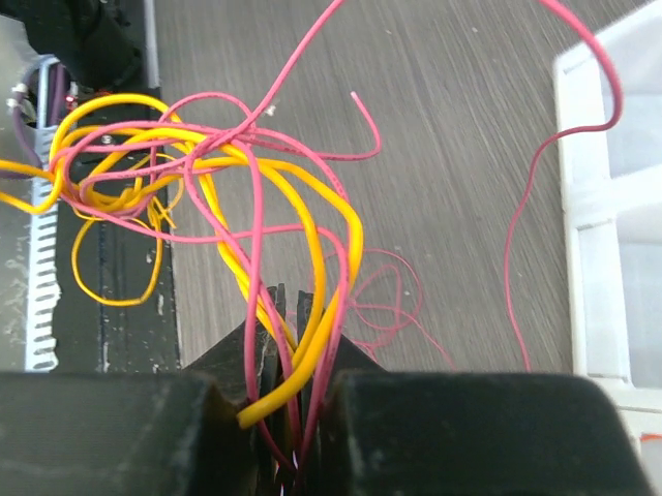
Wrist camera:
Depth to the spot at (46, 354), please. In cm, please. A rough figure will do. Close to 33cm.
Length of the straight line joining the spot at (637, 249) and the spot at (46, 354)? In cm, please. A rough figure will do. I'd say 44cm.
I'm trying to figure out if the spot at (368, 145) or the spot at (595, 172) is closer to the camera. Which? I'd say the spot at (595, 172).
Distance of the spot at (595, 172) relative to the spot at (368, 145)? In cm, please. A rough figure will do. Close to 16cm.
